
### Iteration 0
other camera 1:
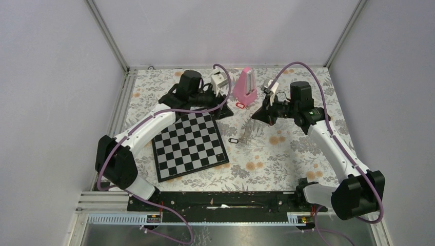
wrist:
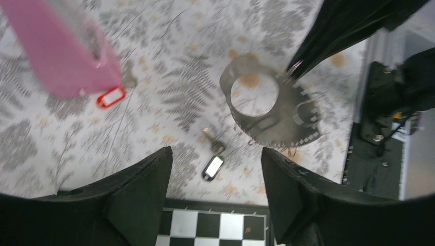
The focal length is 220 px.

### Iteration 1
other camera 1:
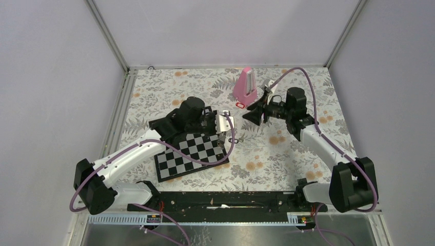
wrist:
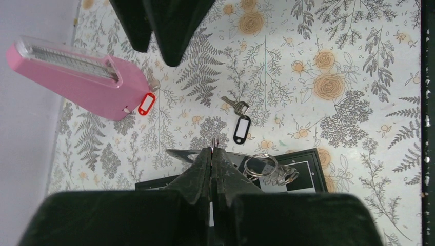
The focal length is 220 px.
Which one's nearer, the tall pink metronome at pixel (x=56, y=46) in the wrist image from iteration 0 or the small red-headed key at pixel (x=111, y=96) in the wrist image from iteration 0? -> The tall pink metronome is closer to the camera.
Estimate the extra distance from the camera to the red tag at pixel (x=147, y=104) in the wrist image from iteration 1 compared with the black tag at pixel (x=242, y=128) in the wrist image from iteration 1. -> 7.8 centimetres, approximately.
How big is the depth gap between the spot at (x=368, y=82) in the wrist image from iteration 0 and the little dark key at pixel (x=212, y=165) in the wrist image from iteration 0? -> 11.2 centimetres.
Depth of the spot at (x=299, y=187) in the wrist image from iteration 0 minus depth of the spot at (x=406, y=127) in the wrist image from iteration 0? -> Roughly -39.2 centimetres.
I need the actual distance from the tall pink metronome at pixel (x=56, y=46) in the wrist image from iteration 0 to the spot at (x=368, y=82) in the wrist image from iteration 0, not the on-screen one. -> Looks like 56.8 centimetres.
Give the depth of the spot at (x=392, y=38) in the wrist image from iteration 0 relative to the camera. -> About 54.3 centimetres from the camera.
